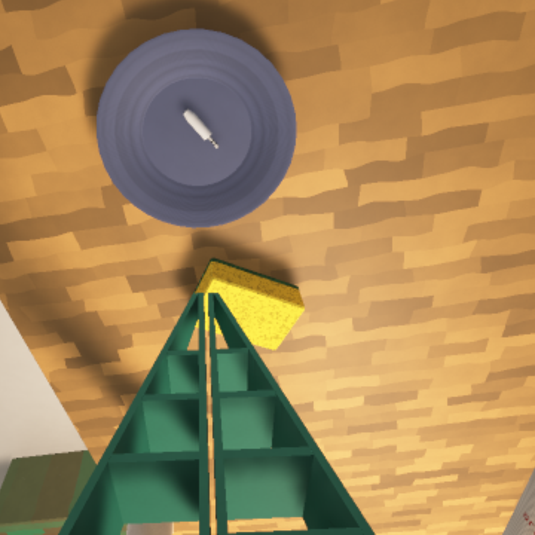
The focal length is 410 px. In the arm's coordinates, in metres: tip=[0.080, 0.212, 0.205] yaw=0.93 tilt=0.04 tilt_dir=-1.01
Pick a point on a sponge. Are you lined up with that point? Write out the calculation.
Sponge: at (253, 302)
Going straight down, the gripper lands at: (203, 90)
Offset right in the image ≈ 0.047 m
Offset up in the image ≈ -0.214 m
Image right, in the arm's axes = (cos(yaw), sin(yaw)) = (cos(0.93), sin(0.93)) = (0.598, 0.802)
Image up, in the arm's axes = (-sin(yaw), cos(yaw)) = (-0.802, 0.598)
Move = offset right · image right + offset up · image up = 0.047 · (0.598, 0.802) + (-0.214) · (-0.802, 0.598) = (0.200, -0.090) m
Goal = tip + move = (0.080, 0.212) + (0.200, -0.090) = (0.280, 0.122) m
Length of the move = √(0.200² + (-0.090)²) = 0.219 m
Lined up (within 0.02 m)? 0.219 ≥ 0.02, so no
